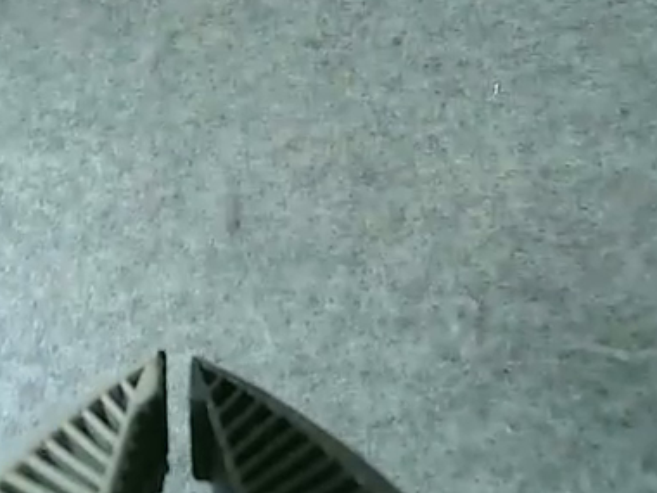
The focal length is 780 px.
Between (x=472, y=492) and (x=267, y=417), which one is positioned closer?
(x=267, y=417)

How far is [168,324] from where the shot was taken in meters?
0.28

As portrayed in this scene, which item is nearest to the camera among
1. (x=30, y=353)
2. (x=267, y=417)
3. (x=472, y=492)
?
(x=267, y=417)

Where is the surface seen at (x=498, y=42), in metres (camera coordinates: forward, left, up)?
(0.298, -0.062, 0.075)

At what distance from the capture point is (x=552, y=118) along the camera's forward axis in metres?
0.28

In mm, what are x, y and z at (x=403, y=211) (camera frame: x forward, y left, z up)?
(276, -26, 12)

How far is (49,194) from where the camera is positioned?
323 mm

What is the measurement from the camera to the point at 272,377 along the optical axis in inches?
10.48

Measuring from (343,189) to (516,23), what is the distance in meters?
0.09

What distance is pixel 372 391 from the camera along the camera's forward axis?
10.08 inches

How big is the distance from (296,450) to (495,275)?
0.17m

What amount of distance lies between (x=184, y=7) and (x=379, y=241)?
0.488ft

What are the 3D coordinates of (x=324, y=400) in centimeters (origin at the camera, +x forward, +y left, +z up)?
(25.9, 0.2, -5.1)

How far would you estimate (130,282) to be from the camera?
0.969 feet

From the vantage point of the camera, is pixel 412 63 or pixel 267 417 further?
pixel 412 63

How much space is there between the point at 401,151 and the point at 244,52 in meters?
0.09

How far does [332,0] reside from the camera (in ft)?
1.05

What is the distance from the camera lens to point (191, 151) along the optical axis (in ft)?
1.02

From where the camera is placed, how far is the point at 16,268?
0.31 metres

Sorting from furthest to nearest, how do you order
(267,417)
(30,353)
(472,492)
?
1. (30,353)
2. (472,492)
3. (267,417)

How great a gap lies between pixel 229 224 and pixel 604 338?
134mm

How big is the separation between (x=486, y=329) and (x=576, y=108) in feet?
0.28
